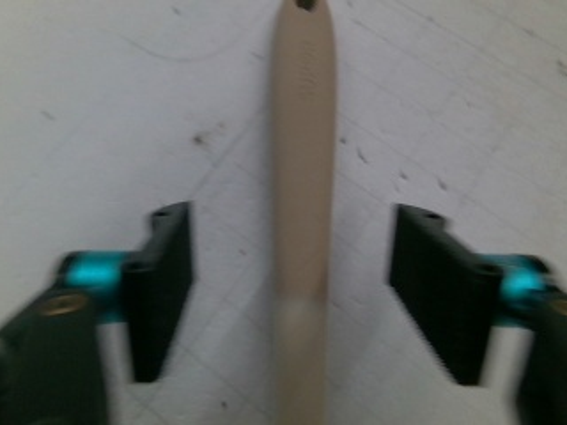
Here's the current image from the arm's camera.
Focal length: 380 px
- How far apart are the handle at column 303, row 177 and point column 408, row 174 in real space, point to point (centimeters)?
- ~4 cm
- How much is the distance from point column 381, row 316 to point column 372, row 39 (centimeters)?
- ~11 cm
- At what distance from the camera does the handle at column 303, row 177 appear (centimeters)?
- ~13 cm
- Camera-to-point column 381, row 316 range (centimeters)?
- ~12 cm
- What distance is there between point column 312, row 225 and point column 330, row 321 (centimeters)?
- ~3 cm
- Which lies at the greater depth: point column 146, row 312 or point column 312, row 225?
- Point column 312, row 225
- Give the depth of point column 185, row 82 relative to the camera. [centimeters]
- ~14 cm
